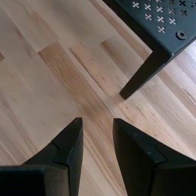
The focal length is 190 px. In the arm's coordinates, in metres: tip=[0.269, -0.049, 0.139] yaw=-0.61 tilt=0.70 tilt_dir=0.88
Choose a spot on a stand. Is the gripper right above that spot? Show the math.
Stand: pixel (171, 18)
Where the gripper would land: (84, 144)
Gap right in the picture ≈ 0.070 m
Gap up in the picture ≈ 0.100 m
Picture right, in the arm's axes = (cos(yaw), sin(yaw)) = (cos(-0.61), sin(-0.61)) = (0.820, -0.573)
Picture up, in the arm's axes = (-sin(yaw), cos(yaw)) = (0.573, 0.820)
Move = gap right × picture right + gap up × picture up = 0.070 × (0.820, -0.573) + 0.100 × (0.573, 0.820) = (0.115, 0.042) m
Target = tip + move = (0.269, -0.049) + (0.115, 0.042) = (0.384, -0.007) m
Length of the move = √(0.115² + 0.042²) = 0.122 m
Lined up (within 0.02 m)? 0.122 ≥ 0.02, so no
